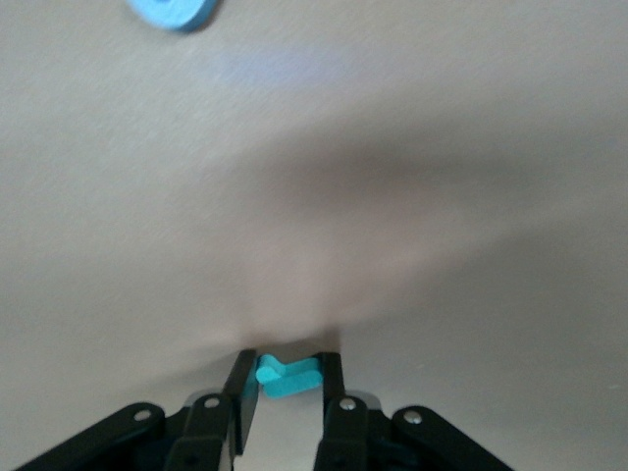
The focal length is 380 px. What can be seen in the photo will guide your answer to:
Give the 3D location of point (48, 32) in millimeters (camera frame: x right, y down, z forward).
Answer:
(-90, -69, 127)

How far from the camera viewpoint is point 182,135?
5.30 inches

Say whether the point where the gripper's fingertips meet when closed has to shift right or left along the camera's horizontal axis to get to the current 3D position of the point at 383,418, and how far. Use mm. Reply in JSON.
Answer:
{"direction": "right", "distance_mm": 32}

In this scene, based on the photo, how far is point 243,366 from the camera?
0.473 feet

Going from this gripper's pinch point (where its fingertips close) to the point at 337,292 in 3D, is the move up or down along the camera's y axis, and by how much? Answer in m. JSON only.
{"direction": "up", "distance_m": 0.038}

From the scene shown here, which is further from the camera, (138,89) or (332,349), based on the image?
(332,349)

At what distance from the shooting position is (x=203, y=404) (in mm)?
116

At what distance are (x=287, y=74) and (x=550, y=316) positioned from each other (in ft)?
0.446

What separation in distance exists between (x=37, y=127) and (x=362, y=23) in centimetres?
12.0

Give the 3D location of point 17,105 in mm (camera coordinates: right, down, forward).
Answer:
(-106, -47, 134)

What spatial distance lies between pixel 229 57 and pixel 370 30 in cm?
4.8

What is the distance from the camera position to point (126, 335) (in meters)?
0.157

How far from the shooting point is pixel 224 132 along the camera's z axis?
134 millimetres

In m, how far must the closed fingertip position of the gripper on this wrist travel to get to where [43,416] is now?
0.114

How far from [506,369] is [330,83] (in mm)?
133

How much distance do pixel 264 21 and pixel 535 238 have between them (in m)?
0.123

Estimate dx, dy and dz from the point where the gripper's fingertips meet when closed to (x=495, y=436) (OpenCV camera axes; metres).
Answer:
(0.089, 0.028, 0.001)

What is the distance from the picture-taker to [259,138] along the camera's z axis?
134 millimetres

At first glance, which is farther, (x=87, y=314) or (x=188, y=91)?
(x=87, y=314)

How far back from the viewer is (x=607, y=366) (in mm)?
154

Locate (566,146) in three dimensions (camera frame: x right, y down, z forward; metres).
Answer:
(0.087, -0.032, 0.131)

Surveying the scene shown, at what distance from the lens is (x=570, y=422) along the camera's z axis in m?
0.162

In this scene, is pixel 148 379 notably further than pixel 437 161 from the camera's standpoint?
Yes

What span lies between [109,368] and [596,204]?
20.4 centimetres

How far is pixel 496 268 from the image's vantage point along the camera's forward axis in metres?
0.144
